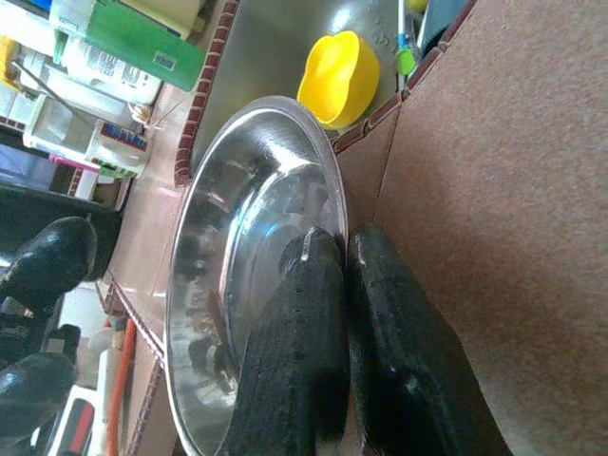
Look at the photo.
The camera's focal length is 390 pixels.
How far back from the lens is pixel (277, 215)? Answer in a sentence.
The camera sees pixel (277, 215) at a depth of 18.8 centimeters.
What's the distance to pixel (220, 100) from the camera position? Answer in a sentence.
The z-distance from the camera to pixel (220, 100) is 48.6 centimeters.
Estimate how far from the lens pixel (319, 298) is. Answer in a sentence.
Relative to the camera, pixel (319, 298) sits at a depth of 6.7 centimeters.
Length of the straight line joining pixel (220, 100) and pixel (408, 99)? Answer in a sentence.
The distance from pixel (220, 100) to pixel (408, 99) is 38.7 centimeters.
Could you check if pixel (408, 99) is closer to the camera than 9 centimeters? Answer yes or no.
no
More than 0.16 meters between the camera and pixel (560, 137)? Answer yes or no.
no
